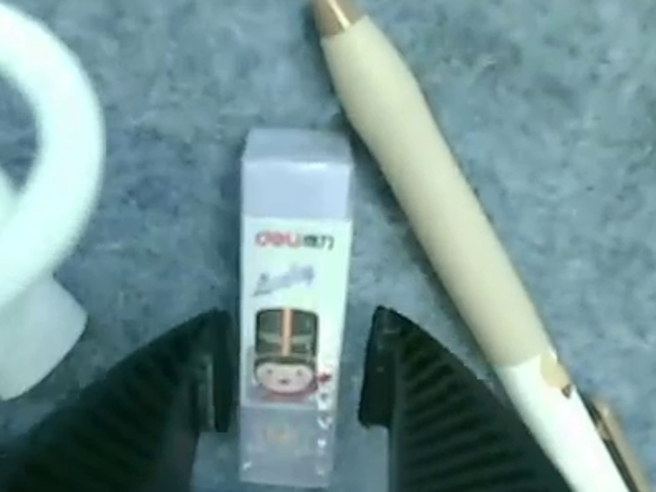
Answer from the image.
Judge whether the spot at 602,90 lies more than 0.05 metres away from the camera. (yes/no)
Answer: Yes.
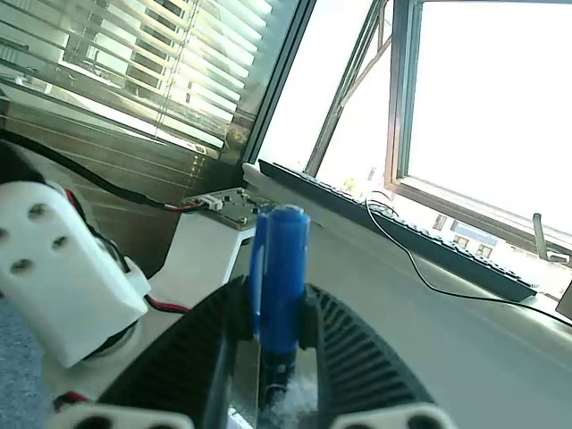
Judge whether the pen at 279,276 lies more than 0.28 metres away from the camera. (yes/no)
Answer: No.
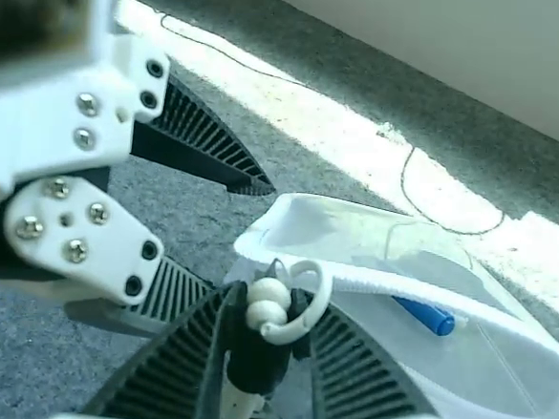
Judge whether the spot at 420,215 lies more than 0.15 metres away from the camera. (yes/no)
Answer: Yes.
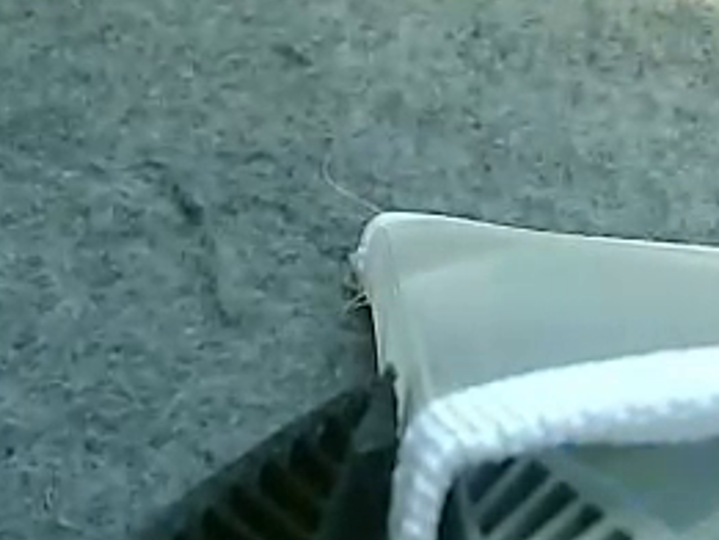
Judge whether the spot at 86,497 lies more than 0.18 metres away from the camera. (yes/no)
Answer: Yes.
